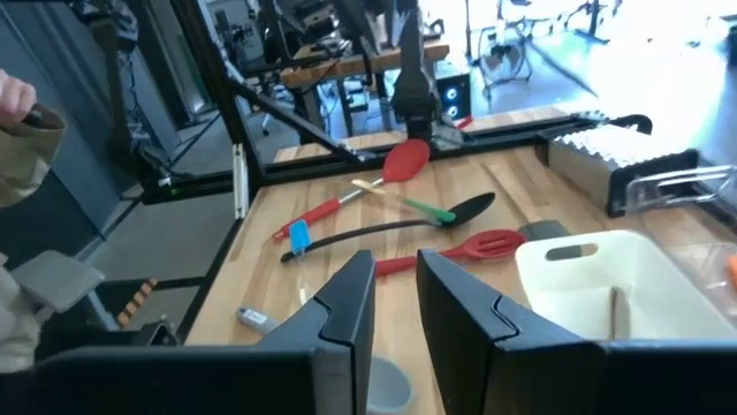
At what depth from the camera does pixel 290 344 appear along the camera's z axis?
58 millimetres

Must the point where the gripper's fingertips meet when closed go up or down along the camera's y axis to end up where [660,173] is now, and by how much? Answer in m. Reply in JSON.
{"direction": "up", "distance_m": 0.060}

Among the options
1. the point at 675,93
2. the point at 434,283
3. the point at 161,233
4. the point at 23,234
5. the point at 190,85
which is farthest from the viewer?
the point at 190,85

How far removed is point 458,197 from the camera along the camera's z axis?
64.8 centimetres

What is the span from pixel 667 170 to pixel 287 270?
0.560m

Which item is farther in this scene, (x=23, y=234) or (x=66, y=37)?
(x=66, y=37)

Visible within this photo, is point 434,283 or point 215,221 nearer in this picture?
point 434,283

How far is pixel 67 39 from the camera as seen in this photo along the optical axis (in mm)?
2559

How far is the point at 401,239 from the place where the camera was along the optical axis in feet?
1.923

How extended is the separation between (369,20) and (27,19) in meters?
2.995

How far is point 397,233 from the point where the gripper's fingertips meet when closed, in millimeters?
491

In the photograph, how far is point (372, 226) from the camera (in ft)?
1.934

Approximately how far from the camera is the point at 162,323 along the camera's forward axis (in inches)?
18.13

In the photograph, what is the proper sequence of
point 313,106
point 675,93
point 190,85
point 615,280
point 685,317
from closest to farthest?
point 685,317 → point 615,280 → point 313,106 → point 675,93 → point 190,85

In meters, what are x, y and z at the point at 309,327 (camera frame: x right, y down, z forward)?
(-0.010, 0.021, 0.063)

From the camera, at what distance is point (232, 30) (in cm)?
181.5

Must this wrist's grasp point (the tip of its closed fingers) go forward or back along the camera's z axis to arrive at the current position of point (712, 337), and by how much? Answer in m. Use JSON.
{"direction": "forward", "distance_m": 0.203}

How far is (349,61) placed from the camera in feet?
5.375

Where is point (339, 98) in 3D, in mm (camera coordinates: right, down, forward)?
(-217, -822, 2927)

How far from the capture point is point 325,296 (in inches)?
2.94

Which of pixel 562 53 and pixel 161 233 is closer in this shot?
pixel 161 233

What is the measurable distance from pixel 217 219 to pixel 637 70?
351.3cm

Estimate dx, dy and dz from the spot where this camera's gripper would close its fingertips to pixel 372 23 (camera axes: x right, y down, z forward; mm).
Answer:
(-4, -215, 299)

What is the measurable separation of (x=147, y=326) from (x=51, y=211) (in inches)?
93.79

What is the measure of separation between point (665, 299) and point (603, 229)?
0.171m

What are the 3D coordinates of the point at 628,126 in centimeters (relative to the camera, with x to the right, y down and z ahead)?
(48.9, -14.5, 69.4)

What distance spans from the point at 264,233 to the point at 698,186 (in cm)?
67.4
